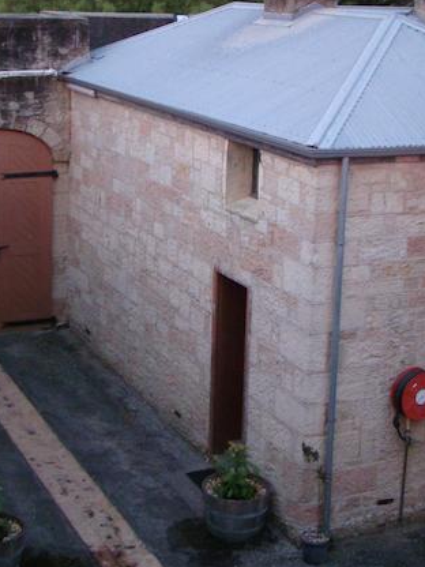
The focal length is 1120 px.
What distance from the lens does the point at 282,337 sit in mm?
10643

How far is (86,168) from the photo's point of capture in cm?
1560

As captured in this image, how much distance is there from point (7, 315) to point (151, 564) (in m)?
6.83

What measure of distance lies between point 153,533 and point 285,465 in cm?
146

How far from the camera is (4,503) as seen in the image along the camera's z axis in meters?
11.5

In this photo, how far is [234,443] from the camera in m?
10.9

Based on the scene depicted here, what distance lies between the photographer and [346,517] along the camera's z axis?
10852 millimetres

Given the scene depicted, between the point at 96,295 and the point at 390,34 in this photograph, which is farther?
the point at 96,295

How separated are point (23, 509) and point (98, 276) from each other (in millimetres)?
4609

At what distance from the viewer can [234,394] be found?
12514mm

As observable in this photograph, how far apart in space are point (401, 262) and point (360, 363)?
1014 millimetres

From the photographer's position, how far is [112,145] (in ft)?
48.0

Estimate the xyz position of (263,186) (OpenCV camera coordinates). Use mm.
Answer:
(496, -945, 10809)

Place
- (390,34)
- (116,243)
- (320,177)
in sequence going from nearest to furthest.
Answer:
1. (320,177)
2. (390,34)
3. (116,243)

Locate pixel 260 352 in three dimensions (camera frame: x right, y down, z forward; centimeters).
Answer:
(48, 68, 1109)

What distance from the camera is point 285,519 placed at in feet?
35.7

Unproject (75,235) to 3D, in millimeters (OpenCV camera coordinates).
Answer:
(-1972, -699, 16134)

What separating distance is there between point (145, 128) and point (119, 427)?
360cm

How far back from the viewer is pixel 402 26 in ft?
39.3

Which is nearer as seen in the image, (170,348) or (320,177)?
(320,177)

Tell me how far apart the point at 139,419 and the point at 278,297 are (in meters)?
3.67

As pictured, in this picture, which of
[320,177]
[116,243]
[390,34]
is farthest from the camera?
[116,243]

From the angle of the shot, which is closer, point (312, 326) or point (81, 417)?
point (312, 326)
